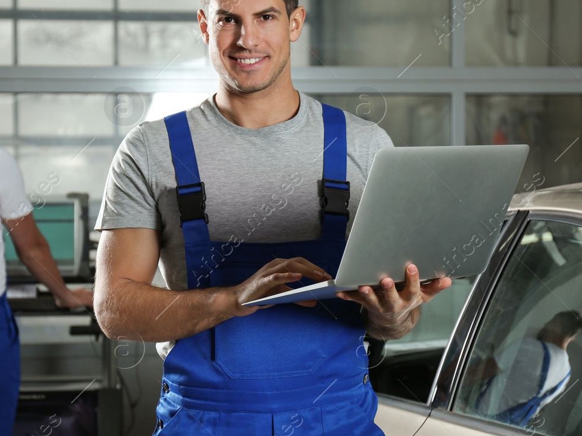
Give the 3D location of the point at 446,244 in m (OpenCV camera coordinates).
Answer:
(0.22, 0.04, 1.15)

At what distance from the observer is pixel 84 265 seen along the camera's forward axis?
10.1 feet

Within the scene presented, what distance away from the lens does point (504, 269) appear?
4.90 feet

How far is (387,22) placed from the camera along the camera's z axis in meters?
3.90

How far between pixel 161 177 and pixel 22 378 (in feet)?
6.44

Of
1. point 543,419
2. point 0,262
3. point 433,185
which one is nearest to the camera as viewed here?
point 433,185

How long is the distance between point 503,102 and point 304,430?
3.06 meters

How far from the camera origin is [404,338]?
2.13m

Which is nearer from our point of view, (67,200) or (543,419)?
(543,419)

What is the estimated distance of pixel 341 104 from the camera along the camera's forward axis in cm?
382

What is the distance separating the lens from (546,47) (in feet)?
13.2

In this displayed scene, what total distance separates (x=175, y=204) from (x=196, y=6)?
2.70 meters

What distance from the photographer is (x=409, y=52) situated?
3904 mm

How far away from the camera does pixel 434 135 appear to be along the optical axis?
3.95 metres

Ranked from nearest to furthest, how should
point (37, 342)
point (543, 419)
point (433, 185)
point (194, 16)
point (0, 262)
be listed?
point (433, 185) → point (543, 419) → point (0, 262) → point (37, 342) → point (194, 16)

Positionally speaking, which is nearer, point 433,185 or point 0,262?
point 433,185

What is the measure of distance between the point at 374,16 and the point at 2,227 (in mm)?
2105

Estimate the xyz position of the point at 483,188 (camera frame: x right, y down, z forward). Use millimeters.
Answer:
(268, -41, 1124)

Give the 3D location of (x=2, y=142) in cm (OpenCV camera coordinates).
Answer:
(-134, -35, 361)

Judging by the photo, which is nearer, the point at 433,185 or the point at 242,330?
the point at 433,185

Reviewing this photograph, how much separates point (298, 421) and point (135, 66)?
267 cm

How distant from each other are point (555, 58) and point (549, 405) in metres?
3.10

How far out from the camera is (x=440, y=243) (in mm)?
1142
